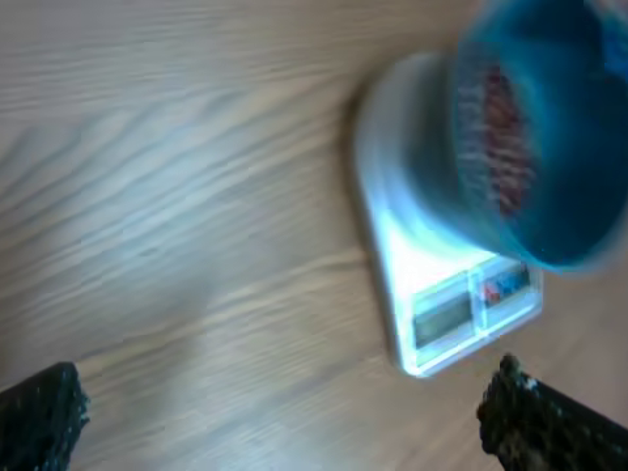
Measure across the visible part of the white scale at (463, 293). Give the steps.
Physical size ≈ 21.0 cm
Edge pixels: (368, 96), (481, 346)
Size in the image = √((481 - 368)² + (346 - 96)²) = 274 px
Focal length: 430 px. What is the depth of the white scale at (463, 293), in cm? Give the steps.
Depth = focal length · physical size / size in the image = 430 · 21.0 / 274 = 33.0 cm
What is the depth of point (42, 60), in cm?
21.3
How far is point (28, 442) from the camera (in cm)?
7.8
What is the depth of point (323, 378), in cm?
28.6
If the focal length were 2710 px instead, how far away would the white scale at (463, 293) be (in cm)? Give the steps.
Depth = focal length · physical size / size in the image = 2710 · 21.0 / 274 = 207.7 cm
